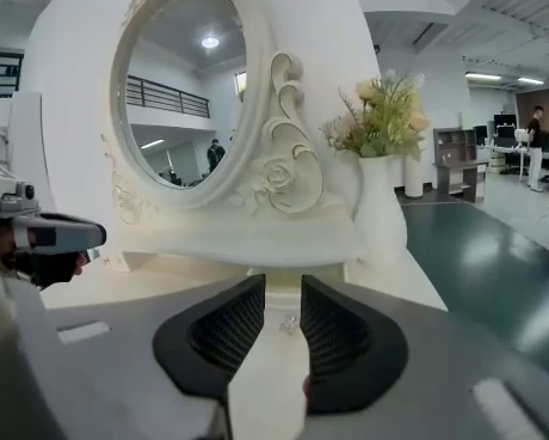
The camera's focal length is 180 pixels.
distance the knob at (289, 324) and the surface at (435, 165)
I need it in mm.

approx 3983 millimetres

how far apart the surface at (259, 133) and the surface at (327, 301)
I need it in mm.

About 347 millimetres, straight-line.

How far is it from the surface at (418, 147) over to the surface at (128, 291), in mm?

They're about 734 millimetres apart.

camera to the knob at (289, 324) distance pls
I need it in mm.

That's 250 millimetres.

